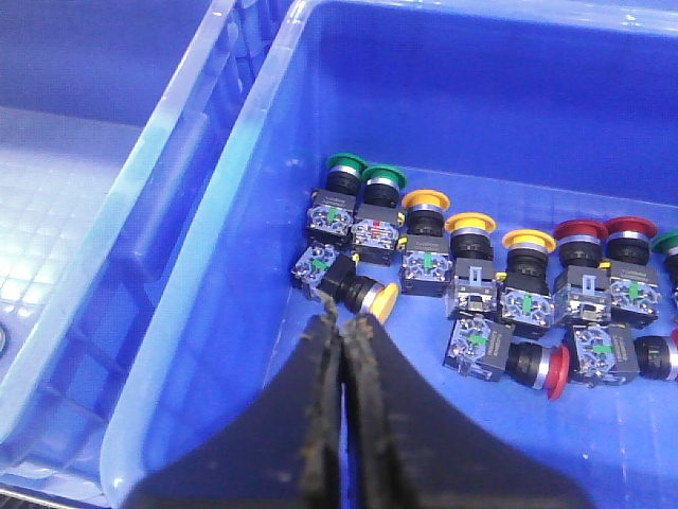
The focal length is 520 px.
Find the distance between the spot at [460, 265] and the camera. Measure in m. Format: JSON
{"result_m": 0.377}
Need to know the nearer one: the spot at [282, 65] or the spot at [511, 379]. Format: JSON
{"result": "spot at [282, 65]"}
What distance separates the spot at [538, 241] from the spot at [282, 65] in m? Format: JSON
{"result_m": 0.228}
Which would the camera see as farther away: the spot at [196, 434] or the spot at [253, 332]? Format: JSON
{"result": "spot at [253, 332]"}
How far would I have to move to get from the spot at [511, 379] to the spot at [196, 434] in a straight line in m? Format: JSON
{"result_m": 0.219}
Depth estimate for the spot at [95, 49], please. Measure in m. Format: JSON
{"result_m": 0.423}
Work out how far the spot at [538, 241] is from the camera's viewpoint. Measure in m. Format: JSON
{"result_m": 0.393}
Please determine how far apart the spot at [460, 265] and the spot at [95, 49] are. Measure in m. Format: JSON
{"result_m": 0.335}
